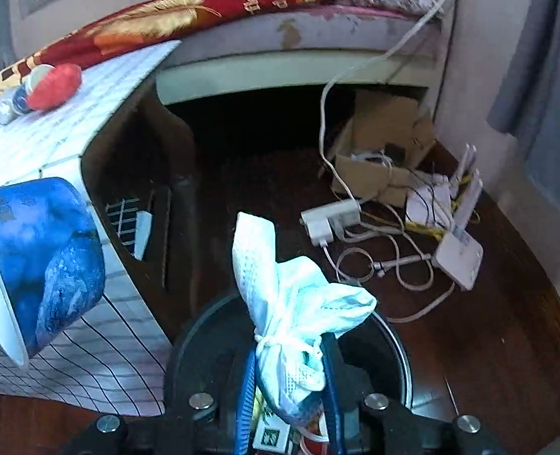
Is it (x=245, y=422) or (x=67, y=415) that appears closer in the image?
(x=245, y=422)

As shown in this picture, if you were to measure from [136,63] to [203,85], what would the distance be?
0.307 meters

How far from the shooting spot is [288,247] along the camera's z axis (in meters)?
0.692

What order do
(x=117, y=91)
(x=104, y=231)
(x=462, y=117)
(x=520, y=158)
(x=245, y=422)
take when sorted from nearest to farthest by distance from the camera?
(x=245, y=422) < (x=104, y=231) < (x=117, y=91) < (x=520, y=158) < (x=462, y=117)

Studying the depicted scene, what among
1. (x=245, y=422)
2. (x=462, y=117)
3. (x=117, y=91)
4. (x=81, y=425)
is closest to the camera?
(x=245, y=422)

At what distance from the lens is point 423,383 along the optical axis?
45.2 cm

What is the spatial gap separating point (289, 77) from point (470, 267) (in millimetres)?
630

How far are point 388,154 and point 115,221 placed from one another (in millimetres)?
773

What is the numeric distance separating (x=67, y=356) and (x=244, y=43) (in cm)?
71.3

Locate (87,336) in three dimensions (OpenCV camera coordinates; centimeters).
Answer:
(-23.4, 12.3, 30.0)

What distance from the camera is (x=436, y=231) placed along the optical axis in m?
0.653

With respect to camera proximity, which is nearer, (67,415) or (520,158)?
(67,415)

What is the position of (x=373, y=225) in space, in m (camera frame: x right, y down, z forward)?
(0.223, -0.007, 0.717)

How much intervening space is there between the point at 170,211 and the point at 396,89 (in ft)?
2.397

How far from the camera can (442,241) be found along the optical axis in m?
0.608

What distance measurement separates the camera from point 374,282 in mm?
608

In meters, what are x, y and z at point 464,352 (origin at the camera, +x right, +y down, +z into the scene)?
(0.358, 0.233, 0.481)

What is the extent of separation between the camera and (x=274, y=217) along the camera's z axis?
0.763 meters

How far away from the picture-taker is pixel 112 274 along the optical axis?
240mm

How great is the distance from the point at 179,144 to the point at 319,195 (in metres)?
0.383

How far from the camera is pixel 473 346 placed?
48.7 centimetres

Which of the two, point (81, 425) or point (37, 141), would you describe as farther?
point (81, 425)

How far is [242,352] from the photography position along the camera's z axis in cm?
9.9
